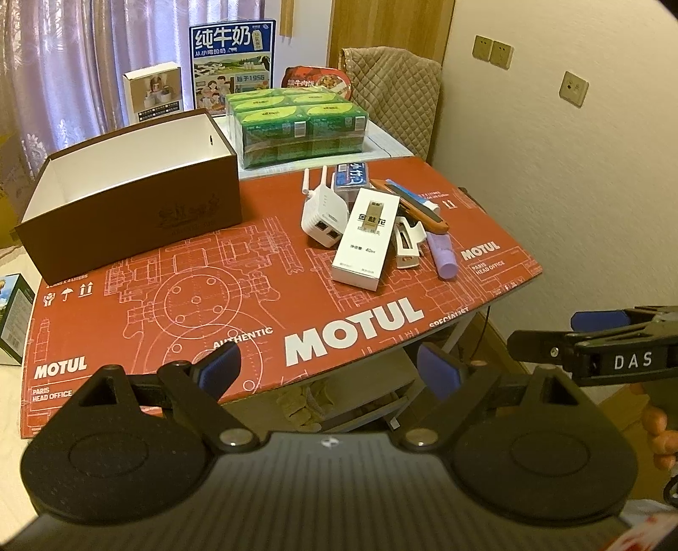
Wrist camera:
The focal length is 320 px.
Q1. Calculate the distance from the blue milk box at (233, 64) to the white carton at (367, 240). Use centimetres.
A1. That's roughly 65.9 cm.

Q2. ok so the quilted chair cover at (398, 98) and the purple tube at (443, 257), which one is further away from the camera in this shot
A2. That's the quilted chair cover.

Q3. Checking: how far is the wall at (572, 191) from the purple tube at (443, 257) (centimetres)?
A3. About 71.7 cm apart.

